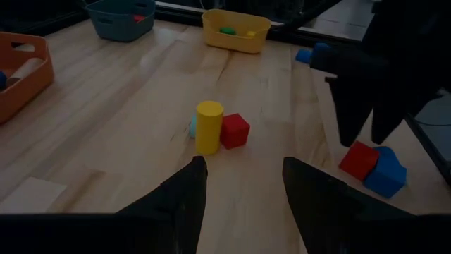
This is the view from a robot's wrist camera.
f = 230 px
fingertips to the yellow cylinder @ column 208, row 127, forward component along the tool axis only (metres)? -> Close to 0.136 metres.
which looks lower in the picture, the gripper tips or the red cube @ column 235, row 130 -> The gripper tips are lower in the picture.
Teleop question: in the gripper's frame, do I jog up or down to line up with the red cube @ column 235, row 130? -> For pointing at the red cube @ column 235, row 130, the required vertical shift in the end effector's frame is down.
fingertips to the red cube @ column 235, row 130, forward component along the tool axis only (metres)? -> Close to 0.156 metres.
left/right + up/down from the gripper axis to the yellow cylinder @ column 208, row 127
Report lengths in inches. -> The sideways and vertical offset from the gripper's axis to the yellow cylinder @ column 208, row 127 is 1.2 inches to the left and 1.1 inches down.
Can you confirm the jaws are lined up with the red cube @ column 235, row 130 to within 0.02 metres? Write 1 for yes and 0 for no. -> 0
